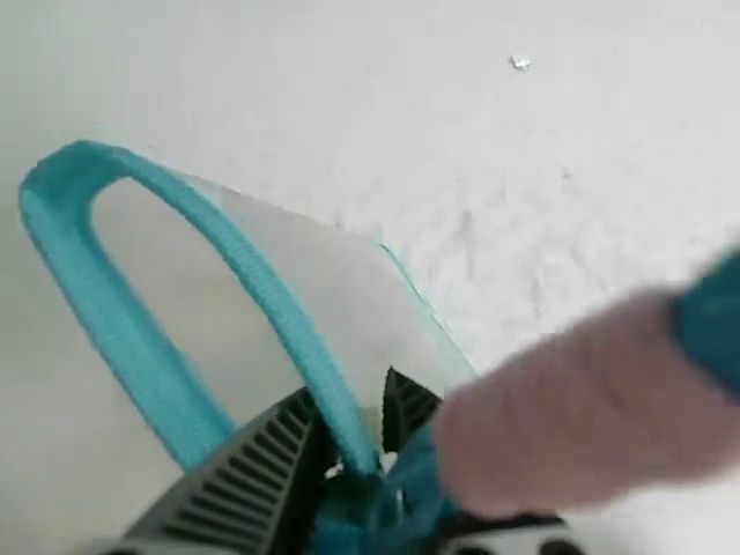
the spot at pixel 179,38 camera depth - 347 mm.
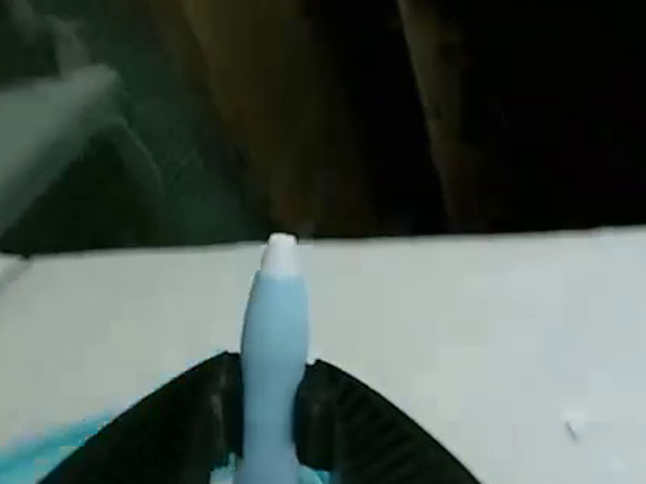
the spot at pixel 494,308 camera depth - 477 mm.
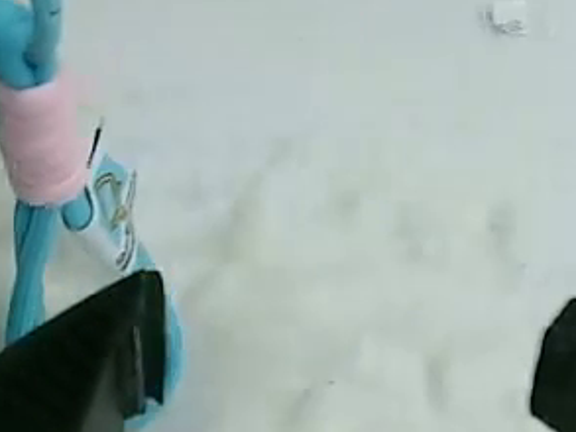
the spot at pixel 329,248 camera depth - 266 mm.
